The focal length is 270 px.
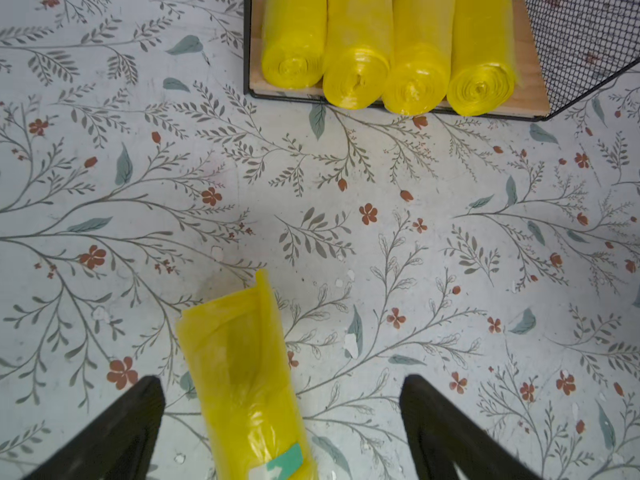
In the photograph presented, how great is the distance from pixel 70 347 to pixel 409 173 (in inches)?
10.72

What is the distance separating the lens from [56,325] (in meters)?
0.152

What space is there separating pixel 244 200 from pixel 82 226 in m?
0.112

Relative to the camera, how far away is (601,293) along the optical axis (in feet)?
0.839

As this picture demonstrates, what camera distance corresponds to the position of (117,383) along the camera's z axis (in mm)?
154

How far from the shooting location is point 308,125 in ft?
0.736

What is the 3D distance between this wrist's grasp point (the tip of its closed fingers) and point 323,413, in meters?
0.104

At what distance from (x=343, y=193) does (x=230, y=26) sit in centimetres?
17.3

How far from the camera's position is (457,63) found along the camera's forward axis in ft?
0.700

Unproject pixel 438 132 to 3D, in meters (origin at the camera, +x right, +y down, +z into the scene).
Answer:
(0.103, -0.090, 0.253)

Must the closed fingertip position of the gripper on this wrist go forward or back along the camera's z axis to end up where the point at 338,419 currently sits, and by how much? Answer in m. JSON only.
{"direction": "forward", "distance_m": 0.087}

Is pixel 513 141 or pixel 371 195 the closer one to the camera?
pixel 371 195

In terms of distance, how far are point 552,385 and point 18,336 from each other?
372 mm

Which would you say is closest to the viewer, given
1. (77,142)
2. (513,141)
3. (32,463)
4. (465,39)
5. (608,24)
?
(32,463)

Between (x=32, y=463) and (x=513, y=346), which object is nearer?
(x=32, y=463)

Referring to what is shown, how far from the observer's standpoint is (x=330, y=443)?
7.00 inches

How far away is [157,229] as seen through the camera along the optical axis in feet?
0.589

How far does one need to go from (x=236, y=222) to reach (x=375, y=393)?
0.492ft

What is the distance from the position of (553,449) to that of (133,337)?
30.1 cm

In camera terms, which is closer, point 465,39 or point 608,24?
point 465,39

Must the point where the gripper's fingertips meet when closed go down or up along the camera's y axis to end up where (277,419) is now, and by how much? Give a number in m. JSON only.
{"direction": "down", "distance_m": 0.035}

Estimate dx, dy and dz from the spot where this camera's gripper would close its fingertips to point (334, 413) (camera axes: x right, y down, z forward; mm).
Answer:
(20, 59, 87)

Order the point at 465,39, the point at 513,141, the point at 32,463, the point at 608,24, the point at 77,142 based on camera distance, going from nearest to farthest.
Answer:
the point at 32,463, the point at 77,142, the point at 465,39, the point at 513,141, the point at 608,24

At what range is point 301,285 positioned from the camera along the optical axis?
196 millimetres

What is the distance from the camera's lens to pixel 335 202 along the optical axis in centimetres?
21.6

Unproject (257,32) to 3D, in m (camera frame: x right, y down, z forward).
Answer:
(-0.052, -0.158, 0.212)

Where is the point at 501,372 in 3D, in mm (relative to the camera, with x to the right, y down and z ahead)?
(132, 92, 218)
